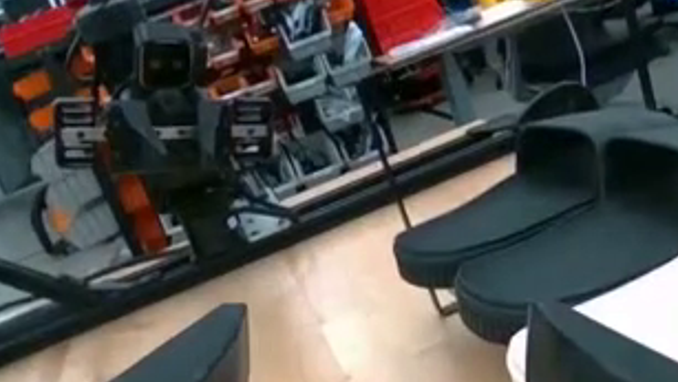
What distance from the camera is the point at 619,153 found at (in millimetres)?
409

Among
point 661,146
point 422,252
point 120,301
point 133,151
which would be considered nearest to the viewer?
point 661,146

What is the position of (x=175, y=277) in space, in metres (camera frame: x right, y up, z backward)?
(-0.169, -0.089, -0.730)

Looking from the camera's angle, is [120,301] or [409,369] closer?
[409,369]

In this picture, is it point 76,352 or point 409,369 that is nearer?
point 409,369

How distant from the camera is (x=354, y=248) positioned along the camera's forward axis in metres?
0.705

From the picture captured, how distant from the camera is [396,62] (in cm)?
234.9

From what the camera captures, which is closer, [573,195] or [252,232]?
[573,195]

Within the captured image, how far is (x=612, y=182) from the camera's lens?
419 mm

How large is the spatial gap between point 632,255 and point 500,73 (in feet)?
9.516

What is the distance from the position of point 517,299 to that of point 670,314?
76 millimetres

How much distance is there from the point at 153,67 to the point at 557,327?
54.7 centimetres

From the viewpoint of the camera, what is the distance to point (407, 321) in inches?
21.01

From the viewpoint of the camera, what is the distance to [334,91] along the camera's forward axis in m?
2.361

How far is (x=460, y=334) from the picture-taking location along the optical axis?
1.610 ft

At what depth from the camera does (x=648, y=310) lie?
0.312 meters

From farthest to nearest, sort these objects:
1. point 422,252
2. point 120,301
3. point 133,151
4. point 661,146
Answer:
point 120,301 → point 133,151 → point 422,252 → point 661,146

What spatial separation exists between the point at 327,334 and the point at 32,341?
335 millimetres

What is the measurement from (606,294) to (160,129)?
374 mm

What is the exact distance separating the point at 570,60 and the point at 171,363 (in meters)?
2.838

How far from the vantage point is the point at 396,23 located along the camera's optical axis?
2.562m

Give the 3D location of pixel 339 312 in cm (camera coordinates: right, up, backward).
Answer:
(-0.1, -10.1, -58.9)

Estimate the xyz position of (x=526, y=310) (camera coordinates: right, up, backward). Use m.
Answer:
(0.092, -0.059, -0.352)
